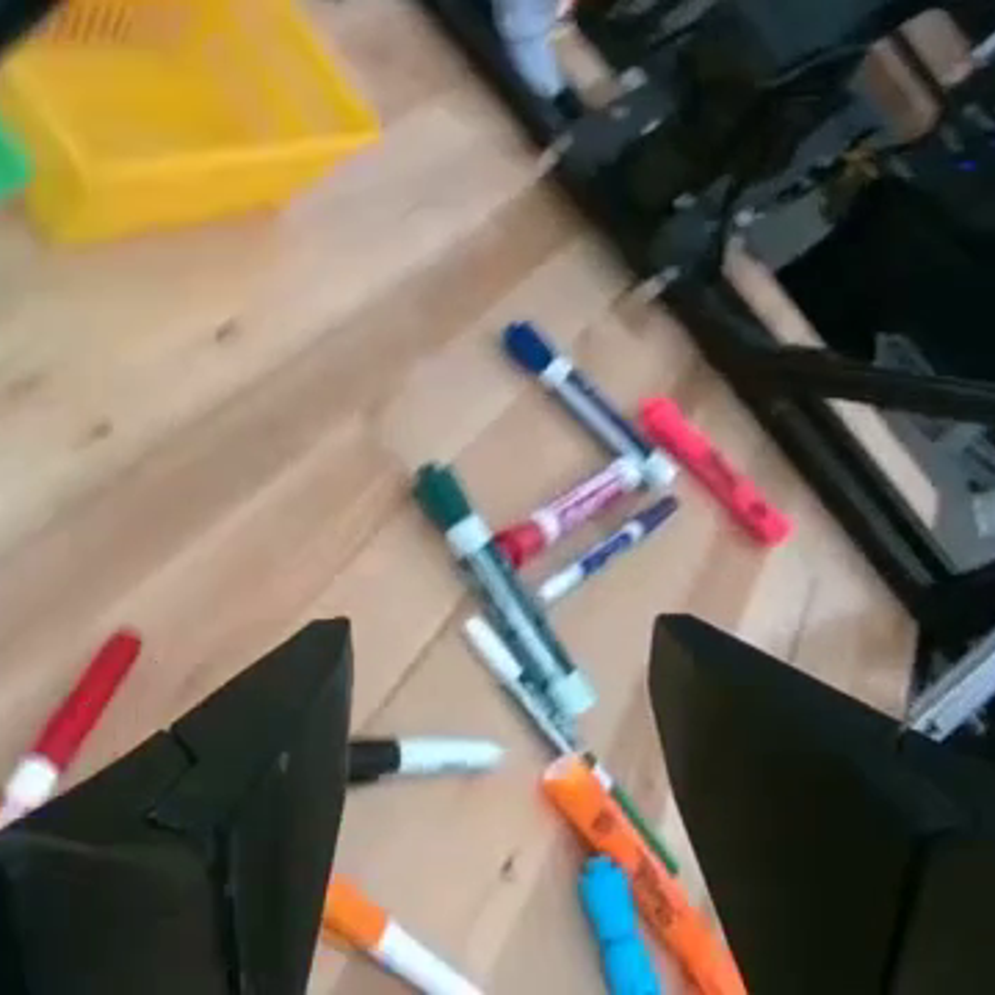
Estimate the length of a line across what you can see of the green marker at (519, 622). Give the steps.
Actual size ≈ 12.2 cm
Endpoints: (420, 469), (579, 715)
Apparent size = √((579 − 420)² + (715 − 469)²) = 293 px
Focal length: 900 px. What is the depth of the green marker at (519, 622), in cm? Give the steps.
Depth = focal length × actual size ÷ apparent size = 900 × 12.2 ÷ 293 = 37.5 cm
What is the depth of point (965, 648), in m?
0.609
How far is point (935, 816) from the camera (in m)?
0.061
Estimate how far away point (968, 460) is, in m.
2.170
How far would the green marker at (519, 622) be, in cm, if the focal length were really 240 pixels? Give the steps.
Depth = focal length × actual size ÷ apparent size = 240 × 12.2 ÷ 293 = 10.0 cm
